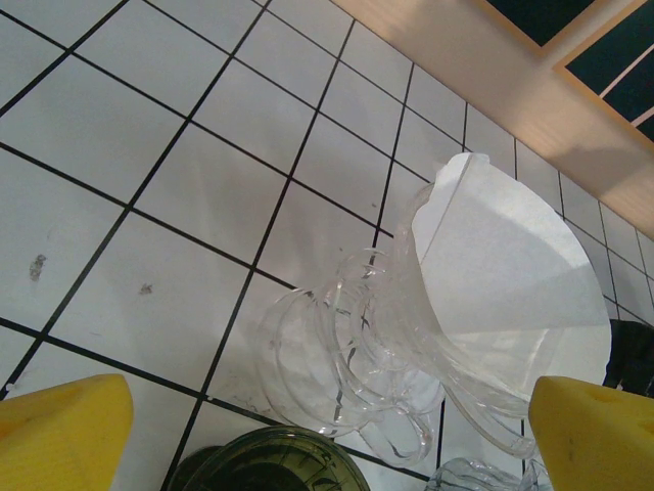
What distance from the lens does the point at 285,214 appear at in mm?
351

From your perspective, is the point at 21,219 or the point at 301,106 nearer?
the point at 21,219

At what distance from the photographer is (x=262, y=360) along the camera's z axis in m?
0.289

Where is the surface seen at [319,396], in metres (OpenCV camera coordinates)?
(-0.004, 0.110, 0.299)

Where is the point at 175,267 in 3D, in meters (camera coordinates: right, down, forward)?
(-0.106, 0.014, 0.286)

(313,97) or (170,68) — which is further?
(313,97)

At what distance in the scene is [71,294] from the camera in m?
0.248

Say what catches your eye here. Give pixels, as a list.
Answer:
- clear ribbed glass holder (337,358)

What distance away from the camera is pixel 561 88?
0.547m

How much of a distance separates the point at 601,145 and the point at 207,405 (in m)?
0.651

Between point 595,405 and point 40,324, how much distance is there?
0.884 ft

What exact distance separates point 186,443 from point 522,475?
0.989ft

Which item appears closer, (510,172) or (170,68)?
(170,68)

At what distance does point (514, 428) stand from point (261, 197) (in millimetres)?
319

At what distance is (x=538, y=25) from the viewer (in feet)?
1.616

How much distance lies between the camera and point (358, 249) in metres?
0.374

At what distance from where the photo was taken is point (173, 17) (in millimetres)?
379

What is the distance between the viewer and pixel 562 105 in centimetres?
56.6
